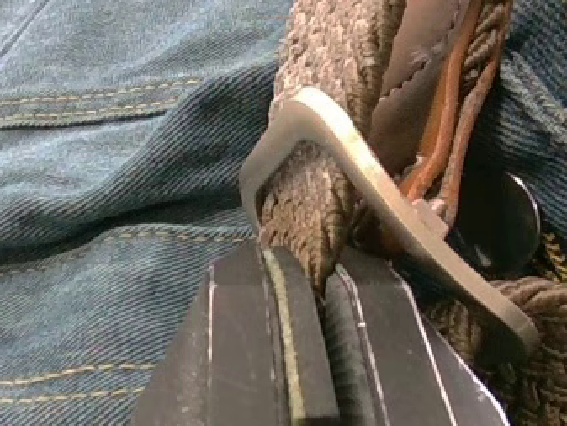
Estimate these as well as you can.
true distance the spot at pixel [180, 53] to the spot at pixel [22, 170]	5 cm.
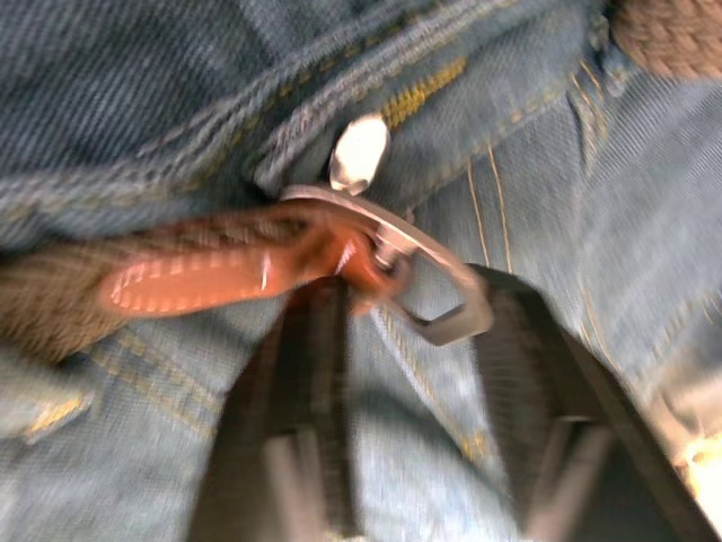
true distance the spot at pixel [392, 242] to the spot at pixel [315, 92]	3 cm.
